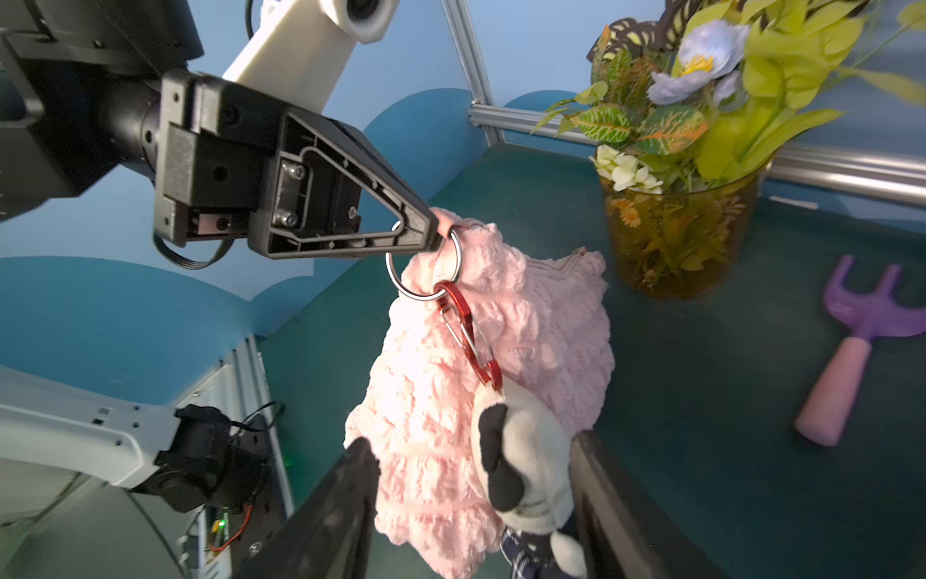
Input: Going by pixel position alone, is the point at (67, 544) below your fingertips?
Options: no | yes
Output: yes
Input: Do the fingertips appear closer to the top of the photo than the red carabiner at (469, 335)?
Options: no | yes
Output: no
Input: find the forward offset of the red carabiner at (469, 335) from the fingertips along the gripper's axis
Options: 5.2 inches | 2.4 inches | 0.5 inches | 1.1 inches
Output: 2.4 inches
